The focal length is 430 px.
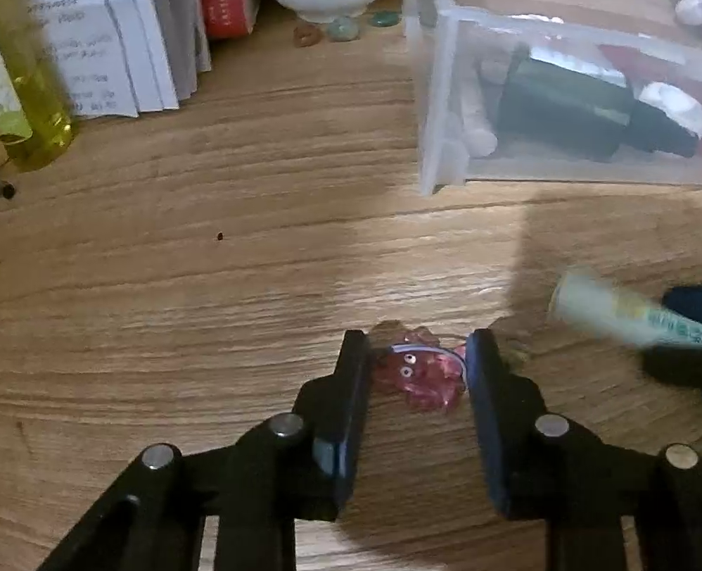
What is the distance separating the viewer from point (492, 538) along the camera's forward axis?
0.337 feet

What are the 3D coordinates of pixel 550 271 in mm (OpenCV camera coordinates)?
(72, -4, 146)

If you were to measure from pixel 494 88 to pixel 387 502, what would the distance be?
13.1cm

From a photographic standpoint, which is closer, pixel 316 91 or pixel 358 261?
pixel 358 261

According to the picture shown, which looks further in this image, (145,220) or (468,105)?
(145,220)

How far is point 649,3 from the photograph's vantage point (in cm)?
20.1

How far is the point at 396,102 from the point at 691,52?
14.0 cm

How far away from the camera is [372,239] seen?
6.23 inches

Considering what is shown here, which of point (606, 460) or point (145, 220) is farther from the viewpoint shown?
point (145, 220)

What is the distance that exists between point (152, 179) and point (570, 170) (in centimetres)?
18.7

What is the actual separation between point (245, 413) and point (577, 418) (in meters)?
0.103

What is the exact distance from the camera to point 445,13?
0.100m

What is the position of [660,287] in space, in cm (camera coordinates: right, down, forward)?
(11.9, 0.4, 13.7)

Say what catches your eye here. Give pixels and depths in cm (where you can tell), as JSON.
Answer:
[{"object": "dark bottle", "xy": [569, 104], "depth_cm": 12.7}, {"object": "clear plastic bin", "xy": [442, 111]}, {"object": "pink sparkly hair clip", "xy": [421, 375], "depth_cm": 12.9}]

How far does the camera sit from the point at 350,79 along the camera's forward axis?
213mm

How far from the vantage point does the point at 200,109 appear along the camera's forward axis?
0.208m

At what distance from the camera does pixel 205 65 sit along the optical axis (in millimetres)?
224

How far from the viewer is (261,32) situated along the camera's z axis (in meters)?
0.249
